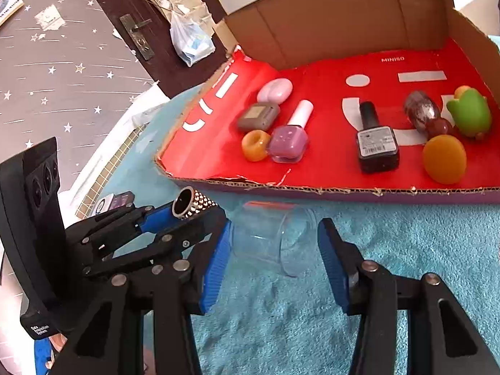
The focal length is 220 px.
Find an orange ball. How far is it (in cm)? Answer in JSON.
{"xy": [443, 152], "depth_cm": 12.2}
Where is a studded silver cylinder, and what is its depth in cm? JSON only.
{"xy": [190, 201], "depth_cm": 14.9}
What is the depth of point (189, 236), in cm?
13.2
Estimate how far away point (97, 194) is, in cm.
56.8
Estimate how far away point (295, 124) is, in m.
0.225
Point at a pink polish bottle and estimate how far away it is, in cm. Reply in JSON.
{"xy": [289, 140], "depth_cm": 20.9}
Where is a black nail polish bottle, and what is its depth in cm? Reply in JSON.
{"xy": [377, 145], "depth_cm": 16.1}
